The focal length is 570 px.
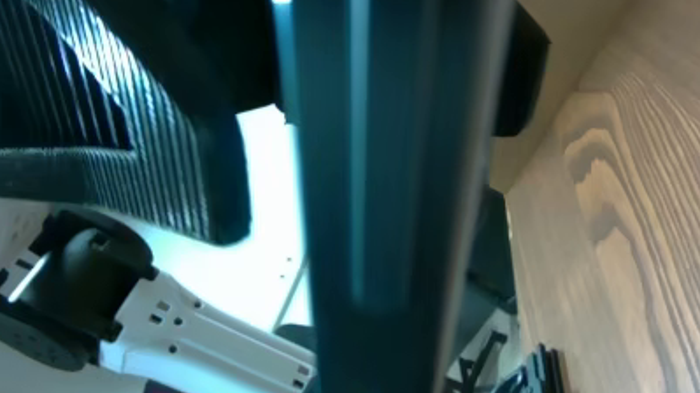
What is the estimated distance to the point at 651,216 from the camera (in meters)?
0.476

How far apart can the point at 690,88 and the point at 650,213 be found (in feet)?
0.400

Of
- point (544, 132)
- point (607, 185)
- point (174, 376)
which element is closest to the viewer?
point (174, 376)

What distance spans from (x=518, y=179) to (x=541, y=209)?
15.0 cm

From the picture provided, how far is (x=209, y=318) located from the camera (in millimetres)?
394

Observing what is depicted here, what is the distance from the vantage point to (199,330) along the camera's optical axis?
38.6cm

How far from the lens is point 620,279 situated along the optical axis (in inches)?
19.03

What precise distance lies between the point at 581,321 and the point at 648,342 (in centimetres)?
10.4

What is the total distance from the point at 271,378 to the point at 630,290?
0.299 meters

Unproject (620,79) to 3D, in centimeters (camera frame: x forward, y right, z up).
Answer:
(64.8, 31.5, 13.6)

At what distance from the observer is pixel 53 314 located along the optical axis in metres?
0.355

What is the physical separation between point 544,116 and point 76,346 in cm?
68.5

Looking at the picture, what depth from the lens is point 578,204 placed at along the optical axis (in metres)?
0.625

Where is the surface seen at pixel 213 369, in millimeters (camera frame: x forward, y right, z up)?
(376, -89, -113)

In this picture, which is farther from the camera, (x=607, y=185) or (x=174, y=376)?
(x=607, y=185)

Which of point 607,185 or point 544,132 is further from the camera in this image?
point 544,132

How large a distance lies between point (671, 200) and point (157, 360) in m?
0.410

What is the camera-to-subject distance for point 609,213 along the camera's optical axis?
1.807 feet

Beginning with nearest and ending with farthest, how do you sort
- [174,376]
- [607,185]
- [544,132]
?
[174,376] → [607,185] → [544,132]

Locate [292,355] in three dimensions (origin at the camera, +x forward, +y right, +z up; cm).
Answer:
(40.4, -4.0, -11.2)

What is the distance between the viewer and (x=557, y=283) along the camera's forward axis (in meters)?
0.603

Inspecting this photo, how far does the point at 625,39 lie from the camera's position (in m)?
0.678
